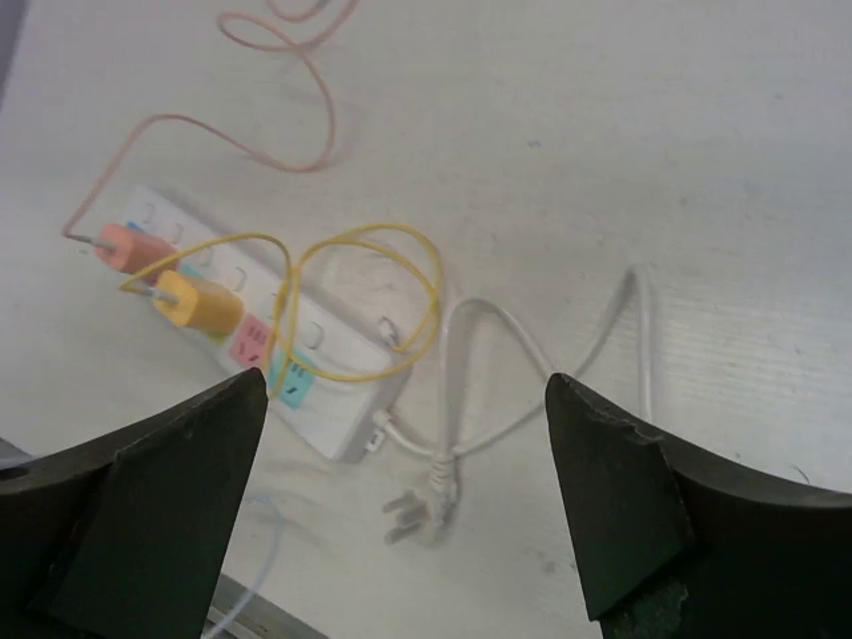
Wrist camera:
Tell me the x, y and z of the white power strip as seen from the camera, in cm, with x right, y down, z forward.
-6.4, 5.5, 33.6

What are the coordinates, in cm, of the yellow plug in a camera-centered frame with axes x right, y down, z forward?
-15.0, -1.6, 33.5

